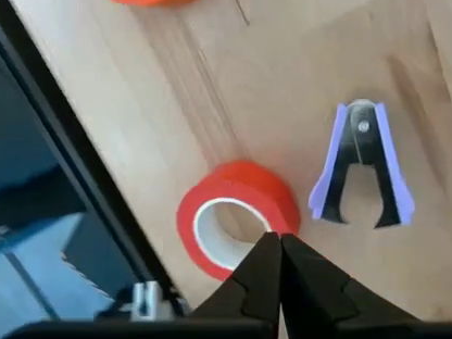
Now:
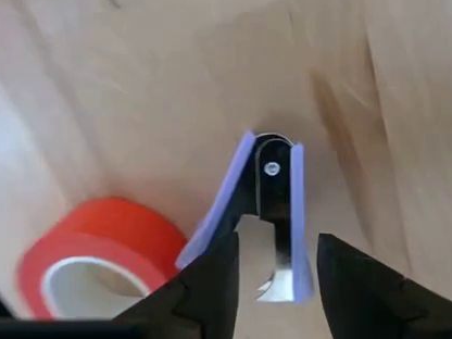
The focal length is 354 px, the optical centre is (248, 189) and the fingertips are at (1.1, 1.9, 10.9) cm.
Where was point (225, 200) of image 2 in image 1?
[334, 154]
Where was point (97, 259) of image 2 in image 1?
[231, 199]
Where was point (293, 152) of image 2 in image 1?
[377, 111]
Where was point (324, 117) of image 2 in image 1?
[398, 87]
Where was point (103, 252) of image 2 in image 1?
[236, 194]
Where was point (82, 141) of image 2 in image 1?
[220, 121]
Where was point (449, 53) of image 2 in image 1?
out of view
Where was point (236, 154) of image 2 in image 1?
[336, 121]
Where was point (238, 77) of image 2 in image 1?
[331, 64]
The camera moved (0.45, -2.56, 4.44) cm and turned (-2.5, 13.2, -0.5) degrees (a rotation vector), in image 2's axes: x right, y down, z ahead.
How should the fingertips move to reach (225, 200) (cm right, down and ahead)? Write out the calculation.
In image 1: (334, 154)
Lens distortion: small
With the camera's turn undone = (334, 154) rotated by (2.5, -13.2, 0.5) degrees = (251, 140)
Parallax in y = 140 - 200 = -60 px
Pixels from centre = 140 - 189 = -49 px
Depth = (focal length · move down - pixels from centre · move ahead) / parallax = (354 · (-2.56) - (-49) · 4.44) / (-60) = (-906.24 - (-217.56)) / (-60) = -688.68 / (-60) = 11.5 cm
Right of the camera = (x - centre x) · depth / focal length = (225 - 248) · 11.5 / 354 = -0.7 cm
Down from the camera = (y - centre y) · depth / focal length = (200 - 189) · 11.5 / 354 = 0.4 cm
From the fingertips = (right, down, depth) - fingertips = (-0.7, 0.4, 11.5) - (1.1, 1.9, 10.9) = (-1.8, -1.5, 0.6) cm
Between the fingers? maybe
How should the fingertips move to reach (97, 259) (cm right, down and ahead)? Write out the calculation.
In image 1: (231, 199)
Lens distortion: small
With the camera's turn undone = (231, 199) rotated by (2.5, -13.2, 0.5) degrees = (147, 183)
Parallax in y = 183 - 259 = -76 px
Pixels from centre = 183 - 189 = -6 px
Depth = (focal length · move down - pixels from centre · move ahead) / parallax = (354 · (-2.56) - (-6) · 4.44) / (-76) = (-906.24 - (-26.64)) / (-76) = -879.6 / (-76) = 11.6 cm
Right of the camera = (x - centre x) · depth / focal length = (97 - 248) · 11.6 / 354 = -4.9 cm
Down from the camera = (y - centre y) · depth / focal length = (259 - 189) · 11.6 / 354 = 2.3 cm
From the fingertips = (right, down, depth) - fingertips = (-4.9, 2.3, 11.6) - (1.1, 1.9, 10.9) = (-6.0, 0.4, 0.7) cm
Between the fingers? no
